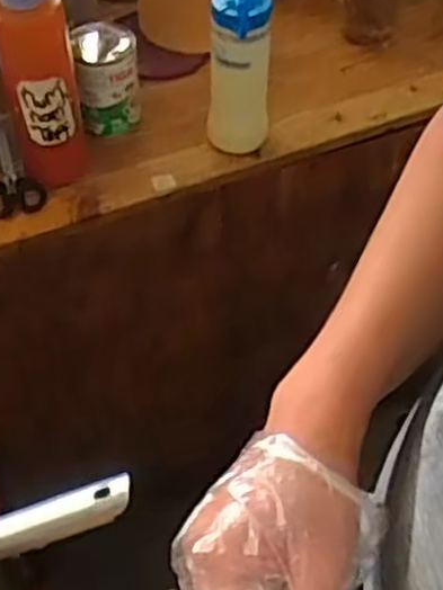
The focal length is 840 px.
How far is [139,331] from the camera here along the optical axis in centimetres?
108.5

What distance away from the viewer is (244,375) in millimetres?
1224

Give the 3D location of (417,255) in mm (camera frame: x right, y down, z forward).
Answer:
(106, -22, 460)

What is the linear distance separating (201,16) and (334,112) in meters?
0.202

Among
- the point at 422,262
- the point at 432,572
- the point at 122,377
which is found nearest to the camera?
the point at 432,572

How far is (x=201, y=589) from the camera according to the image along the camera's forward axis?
0.404 m

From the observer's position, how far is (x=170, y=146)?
3.096 feet

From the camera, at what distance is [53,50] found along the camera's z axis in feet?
2.599

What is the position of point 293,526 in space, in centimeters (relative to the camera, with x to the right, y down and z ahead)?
(3.4, 11.0, 40.3)

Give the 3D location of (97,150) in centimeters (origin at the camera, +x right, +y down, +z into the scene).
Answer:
(-13.8, -16.1, 93.4)

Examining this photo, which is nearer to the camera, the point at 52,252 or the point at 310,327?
the point at 52,252

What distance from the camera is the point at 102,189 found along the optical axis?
90.0 cm

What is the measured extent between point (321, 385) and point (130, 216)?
0.496 meters

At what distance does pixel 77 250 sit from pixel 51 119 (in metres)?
0.146

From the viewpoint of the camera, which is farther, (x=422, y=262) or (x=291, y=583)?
(x=422, y=262)

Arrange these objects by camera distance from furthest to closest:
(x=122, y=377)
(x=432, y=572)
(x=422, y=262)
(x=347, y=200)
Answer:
(x=122, y=377), (x=347, y=200), (x=422, y=262), (x=432, y=572)

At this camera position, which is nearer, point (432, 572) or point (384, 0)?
point (432, 572)

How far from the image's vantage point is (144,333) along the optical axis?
1.095 metres

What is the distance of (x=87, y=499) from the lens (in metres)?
0.472

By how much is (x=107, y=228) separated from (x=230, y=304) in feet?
0.894

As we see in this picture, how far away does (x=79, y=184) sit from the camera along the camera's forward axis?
0.899 meters

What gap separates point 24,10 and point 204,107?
10.88 inches

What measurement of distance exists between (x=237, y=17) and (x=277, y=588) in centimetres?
57.8
